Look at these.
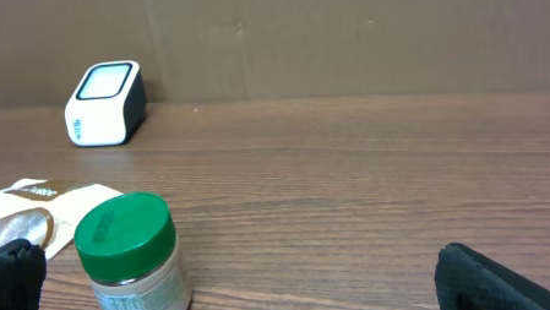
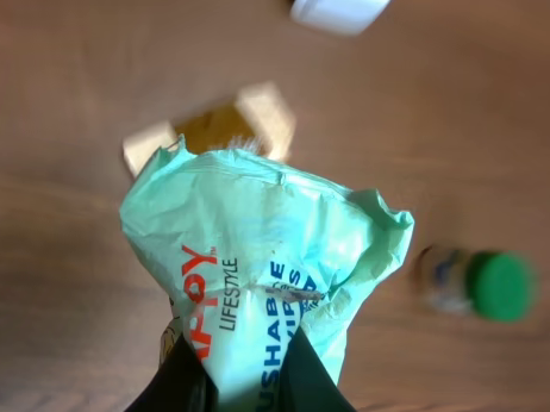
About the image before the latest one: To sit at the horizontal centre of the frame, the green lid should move right.
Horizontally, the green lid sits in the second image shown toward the right.
